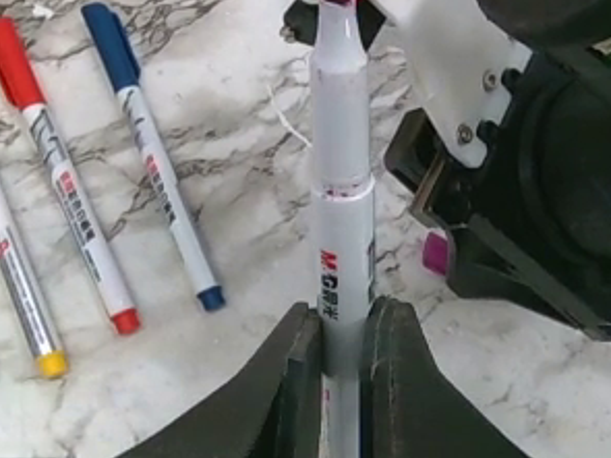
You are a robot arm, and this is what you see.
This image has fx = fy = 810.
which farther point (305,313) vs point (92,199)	point (92,199)
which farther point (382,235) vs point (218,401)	point (382,235)
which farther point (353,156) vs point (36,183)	point (36,183)
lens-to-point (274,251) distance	34.3 cm
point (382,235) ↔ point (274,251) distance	4.7 cm
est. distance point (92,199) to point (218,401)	25.4 cm
